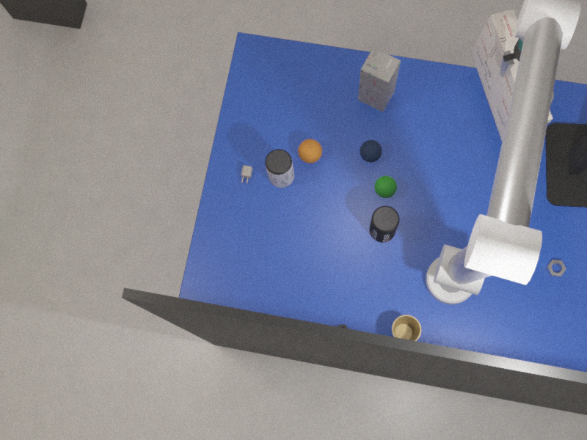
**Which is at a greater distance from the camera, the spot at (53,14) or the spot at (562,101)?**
Farther: the spot at (53,14)

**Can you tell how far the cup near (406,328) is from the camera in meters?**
Estimated at 1.84 meters.

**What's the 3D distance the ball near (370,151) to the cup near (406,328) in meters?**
Best guess: 0.45 meters.

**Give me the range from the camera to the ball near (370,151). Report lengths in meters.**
That's 1.90 meters.

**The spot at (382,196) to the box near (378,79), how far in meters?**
Roughly 0.29 meters in a straight line.

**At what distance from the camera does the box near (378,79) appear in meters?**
The box near (378,79) sits about 1.81 meters away.

